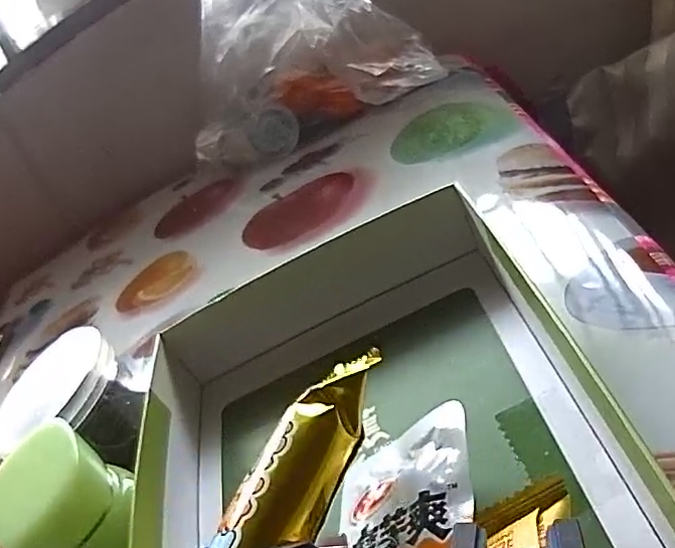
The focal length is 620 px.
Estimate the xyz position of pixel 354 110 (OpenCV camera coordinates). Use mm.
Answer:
(9, -139, 515)

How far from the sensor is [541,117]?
613 millimetres

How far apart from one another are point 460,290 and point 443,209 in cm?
3.5

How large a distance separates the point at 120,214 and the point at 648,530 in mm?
616

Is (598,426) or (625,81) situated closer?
(598,426)

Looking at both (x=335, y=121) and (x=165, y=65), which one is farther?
(x=165, y=65)

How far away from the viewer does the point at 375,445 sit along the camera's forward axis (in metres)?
0.205

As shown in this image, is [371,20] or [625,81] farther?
[625,81]

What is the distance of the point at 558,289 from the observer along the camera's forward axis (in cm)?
22.9

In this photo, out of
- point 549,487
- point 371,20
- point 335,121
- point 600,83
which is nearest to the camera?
point 549,487

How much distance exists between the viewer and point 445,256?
10.54 inches

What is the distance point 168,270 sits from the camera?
44.1cm

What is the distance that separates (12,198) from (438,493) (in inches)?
27.14

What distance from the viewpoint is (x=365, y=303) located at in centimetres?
27.4

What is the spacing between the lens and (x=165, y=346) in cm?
27.1

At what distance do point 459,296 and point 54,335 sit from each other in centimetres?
36.1

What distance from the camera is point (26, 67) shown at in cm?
61.5

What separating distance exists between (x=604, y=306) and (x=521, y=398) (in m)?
0.052

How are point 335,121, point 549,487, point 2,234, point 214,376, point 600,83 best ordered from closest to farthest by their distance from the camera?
point 549,487 < point 214,376 < point 335,121 < point 600,83 < point 2,234

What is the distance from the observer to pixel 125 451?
24.4cm

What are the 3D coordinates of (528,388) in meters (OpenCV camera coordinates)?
(0.062, 0.037, 0.191)

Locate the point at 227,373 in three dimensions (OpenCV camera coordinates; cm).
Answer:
(-5.2, 4.4, 28.3)

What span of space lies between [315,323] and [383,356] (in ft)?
0.157
